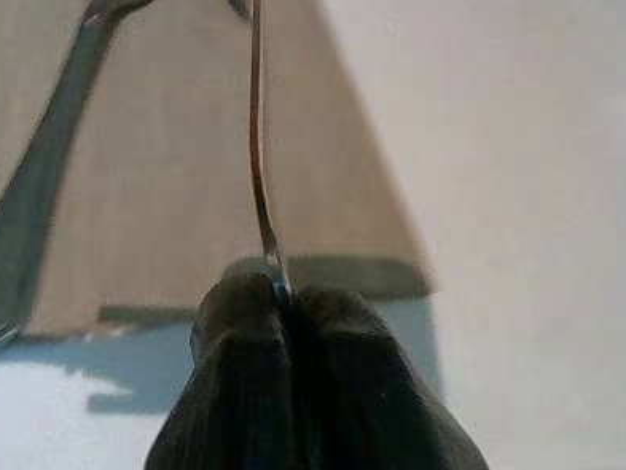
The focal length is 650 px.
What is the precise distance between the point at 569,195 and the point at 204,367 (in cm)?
13.9

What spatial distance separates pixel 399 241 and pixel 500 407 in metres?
0.046

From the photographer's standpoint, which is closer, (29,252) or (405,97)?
(29,252)

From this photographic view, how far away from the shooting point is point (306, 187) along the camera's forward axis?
0.560 ft

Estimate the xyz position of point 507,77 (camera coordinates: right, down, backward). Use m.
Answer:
(0.060, -0.049, -0.212)

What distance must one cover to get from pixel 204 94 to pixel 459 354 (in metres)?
0.101

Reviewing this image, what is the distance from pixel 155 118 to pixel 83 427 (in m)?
0.089

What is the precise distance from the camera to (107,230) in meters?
0.154

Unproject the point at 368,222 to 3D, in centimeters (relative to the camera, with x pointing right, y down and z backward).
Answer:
(1.4, -0.3, -16.6)

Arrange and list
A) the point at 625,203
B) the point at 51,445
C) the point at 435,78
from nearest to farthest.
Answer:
the point at 51,445 → the point at 625,203 → the point at 435,78

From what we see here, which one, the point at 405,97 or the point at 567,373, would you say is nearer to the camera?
the point at 567,373

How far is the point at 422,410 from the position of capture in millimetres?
67

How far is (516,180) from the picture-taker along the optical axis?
18.4cm

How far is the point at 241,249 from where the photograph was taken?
0.511 feet

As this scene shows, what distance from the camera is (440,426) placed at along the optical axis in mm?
67

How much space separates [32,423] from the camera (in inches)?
4.94

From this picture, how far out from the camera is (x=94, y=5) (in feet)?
0.679

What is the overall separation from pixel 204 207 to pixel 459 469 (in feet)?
0.365

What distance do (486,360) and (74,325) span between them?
0.093 meters

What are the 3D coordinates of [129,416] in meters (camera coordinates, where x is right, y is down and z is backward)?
(-0.038, 0.038, -0.129)

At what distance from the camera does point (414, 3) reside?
23.2 cm

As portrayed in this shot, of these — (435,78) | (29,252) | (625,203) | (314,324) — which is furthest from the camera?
(435,78)

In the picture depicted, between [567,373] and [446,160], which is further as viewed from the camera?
[446,160]
